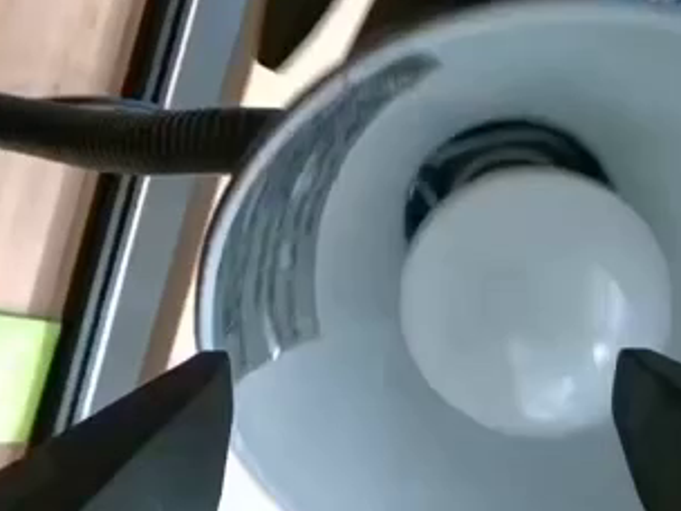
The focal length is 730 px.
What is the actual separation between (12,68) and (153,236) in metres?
0.151

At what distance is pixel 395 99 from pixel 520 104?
3.2cm

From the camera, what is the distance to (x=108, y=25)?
1.452 feet

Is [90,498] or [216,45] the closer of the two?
[90,498]

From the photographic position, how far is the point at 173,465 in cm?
8.2

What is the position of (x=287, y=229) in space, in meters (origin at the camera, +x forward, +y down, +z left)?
(0.154, -0.005, 0.011)

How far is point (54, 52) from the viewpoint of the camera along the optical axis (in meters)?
0.415

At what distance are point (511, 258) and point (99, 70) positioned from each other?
1.158 ft

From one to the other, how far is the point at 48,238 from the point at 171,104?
11.8 cm

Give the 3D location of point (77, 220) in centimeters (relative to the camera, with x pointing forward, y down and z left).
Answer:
(45.7, -2.2, 16.4)

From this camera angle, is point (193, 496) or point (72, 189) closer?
point (193, 496)

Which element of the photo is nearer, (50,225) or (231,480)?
(50,225)

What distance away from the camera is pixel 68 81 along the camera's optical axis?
42.7 centimetres

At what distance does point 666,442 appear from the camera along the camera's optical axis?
0.292 ft

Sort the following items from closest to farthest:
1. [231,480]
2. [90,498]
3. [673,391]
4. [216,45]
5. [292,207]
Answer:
[90,498] → [673,391] → [292,207] → [216,45] → [231,480]

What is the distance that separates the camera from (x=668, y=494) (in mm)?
89

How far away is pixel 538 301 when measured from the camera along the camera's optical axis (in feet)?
0.538

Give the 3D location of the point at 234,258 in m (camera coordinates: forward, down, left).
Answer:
(0.140, 0.001, 0.020)

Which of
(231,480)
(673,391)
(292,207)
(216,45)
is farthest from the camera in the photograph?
(231,480)

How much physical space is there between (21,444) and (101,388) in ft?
0.204

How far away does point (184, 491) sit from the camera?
0.086 meters

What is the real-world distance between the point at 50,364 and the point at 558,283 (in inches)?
14.97

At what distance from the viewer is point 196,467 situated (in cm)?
9.0
